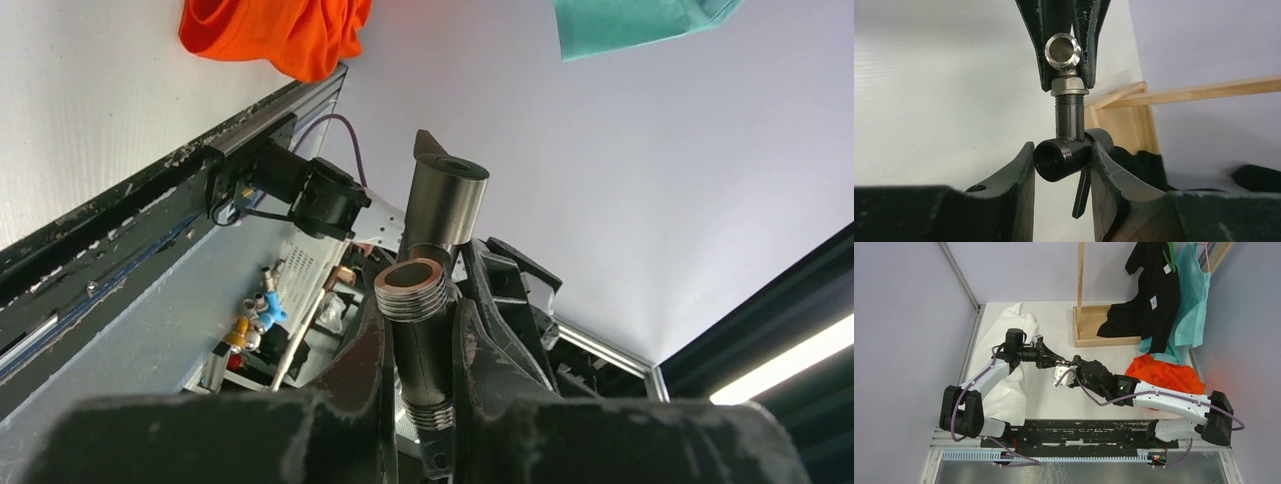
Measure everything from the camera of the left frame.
**How wide do my fingers need to spread to hold the threaded fitting near column 415, row 303?
[1] 0.7 in
[2] 3.8 in
[3] 1.3 in
[4] 2.2 in**
[1] 0.7 in

